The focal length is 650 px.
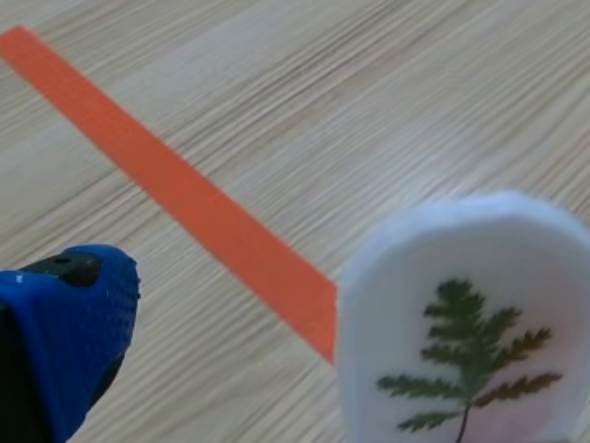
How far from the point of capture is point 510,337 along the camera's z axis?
0.395 ft

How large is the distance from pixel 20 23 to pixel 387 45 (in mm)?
193

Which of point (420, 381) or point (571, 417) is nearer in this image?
point (420, 381)

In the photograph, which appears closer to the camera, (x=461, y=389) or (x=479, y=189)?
(x=461, y=389)

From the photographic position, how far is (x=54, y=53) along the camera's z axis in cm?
32.0

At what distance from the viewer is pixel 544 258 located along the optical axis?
0.11m

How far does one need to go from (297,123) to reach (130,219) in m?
0.07

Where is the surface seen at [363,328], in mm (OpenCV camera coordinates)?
(12, 20, 116)

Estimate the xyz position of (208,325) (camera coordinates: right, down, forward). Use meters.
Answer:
(-0.026, 0.032, 0.200)

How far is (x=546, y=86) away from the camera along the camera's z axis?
247mm

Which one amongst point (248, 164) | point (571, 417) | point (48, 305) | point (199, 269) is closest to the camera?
point (48, 305)

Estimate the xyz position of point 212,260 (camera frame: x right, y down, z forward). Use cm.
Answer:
(-2.7, 1.3, 21.7)

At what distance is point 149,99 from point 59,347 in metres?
0.20

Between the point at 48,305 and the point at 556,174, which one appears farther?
the point at 556,174

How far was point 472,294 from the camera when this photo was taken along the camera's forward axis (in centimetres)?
11.1

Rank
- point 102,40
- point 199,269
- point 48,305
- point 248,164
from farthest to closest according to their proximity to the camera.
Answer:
point 102,40
point 248,164
point 199,269
point 48,305

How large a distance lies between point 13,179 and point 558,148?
20.7 centimetres

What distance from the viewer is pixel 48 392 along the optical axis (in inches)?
3.58

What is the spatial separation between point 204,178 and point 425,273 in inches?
5.94

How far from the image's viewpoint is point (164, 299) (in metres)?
0.21

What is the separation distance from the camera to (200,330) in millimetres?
199

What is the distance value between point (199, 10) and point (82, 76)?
0.215ft

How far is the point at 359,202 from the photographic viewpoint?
223 mm
